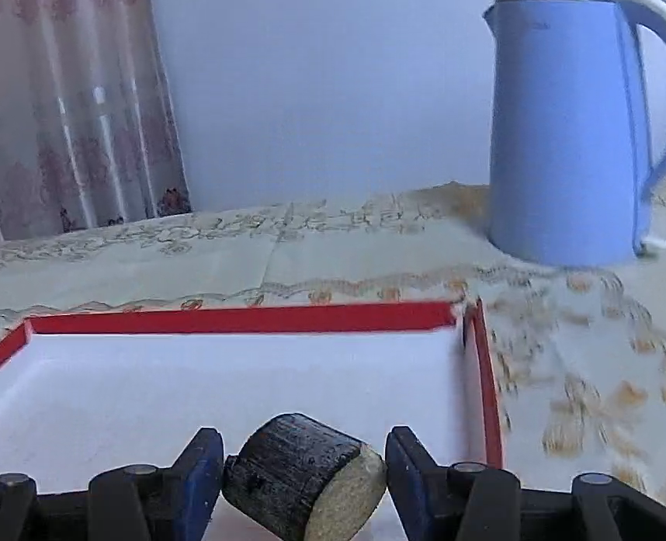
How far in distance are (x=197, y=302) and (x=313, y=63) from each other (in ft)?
2.795

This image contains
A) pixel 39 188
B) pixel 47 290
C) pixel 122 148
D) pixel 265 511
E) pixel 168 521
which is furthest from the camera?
pixel 122 148

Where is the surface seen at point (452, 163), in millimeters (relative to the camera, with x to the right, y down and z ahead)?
(242, -216, 1143)

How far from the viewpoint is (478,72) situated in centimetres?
104.3

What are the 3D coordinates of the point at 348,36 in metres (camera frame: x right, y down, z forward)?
(0.036, -0.478, 1.119)

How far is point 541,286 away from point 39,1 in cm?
118.9

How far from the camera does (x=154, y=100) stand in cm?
135.4

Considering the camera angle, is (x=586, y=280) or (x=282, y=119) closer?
(x=586, y=280)

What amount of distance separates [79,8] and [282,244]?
95.7cm

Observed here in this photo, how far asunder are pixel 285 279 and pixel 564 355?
0.244 m

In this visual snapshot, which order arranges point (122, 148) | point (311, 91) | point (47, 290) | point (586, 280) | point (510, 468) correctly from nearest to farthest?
1. point (510, 468)
2. point (586, 280)
3. point (47, 290)
4. point (311, 91)
5. point (122, 148)

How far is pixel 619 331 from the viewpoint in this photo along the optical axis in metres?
0.357

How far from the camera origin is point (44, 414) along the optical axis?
33.0cm

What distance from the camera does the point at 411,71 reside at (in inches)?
43.30

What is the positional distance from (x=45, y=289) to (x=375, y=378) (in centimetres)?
37.4

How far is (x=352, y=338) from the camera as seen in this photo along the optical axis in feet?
1.177

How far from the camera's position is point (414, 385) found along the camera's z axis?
32.6cm

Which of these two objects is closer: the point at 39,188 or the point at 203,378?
the point at 203,378

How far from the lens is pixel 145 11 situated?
127.0 centimetres

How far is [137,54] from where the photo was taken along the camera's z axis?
51.26 inches

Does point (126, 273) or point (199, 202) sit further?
point (199, 202)

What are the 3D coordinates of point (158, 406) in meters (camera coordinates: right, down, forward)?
(-0.104, 0.081, 0.330)

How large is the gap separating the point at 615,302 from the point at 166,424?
32.1cm
